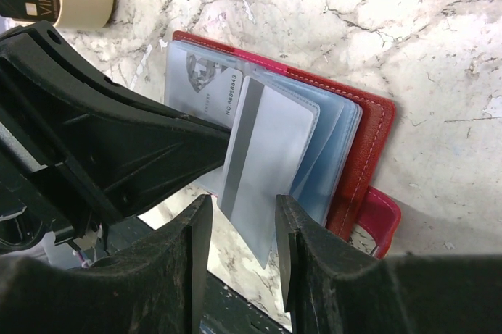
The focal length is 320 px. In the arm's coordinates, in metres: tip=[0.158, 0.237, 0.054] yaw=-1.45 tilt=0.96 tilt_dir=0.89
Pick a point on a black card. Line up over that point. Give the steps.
Black card: pixel (28, 3)
Going straight down, the gripper lands at: (265, 192)
Offset right in the picture ≈ -0.304 m
Offset up in the picture ≈ 0.135 m
Picture right, in the arm's axes = (cos(yaw), sin(yaw)) = (cos(-1.45), sin(-1.45)) = (0.121, -0.993)
Picture up, in the arm's axes = (-sin(yaw), cos(yaw)) = (0.993, 0.121)
Move = offset right × picture right + offset up × picture up = -0.304 × (0.121, -0.993) + 0.135 × (0.993, 0.121) = (0.097, 0.318) m
Goal = tip + move = (0.158, 0.237) + (0.097, 0.318) = (0.255, 0.555) m
Length of the move = √(0.097² + 0.318²) = 0.332 m
Already lined up (within 0.02 m)? 0.332 ≥ 0.02, so no
